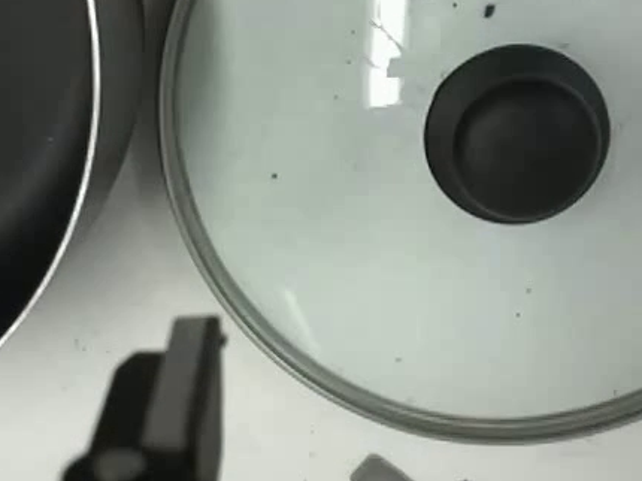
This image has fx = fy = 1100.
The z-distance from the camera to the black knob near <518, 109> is 33.6 cm.
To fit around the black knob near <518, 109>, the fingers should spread 5.7 cm.
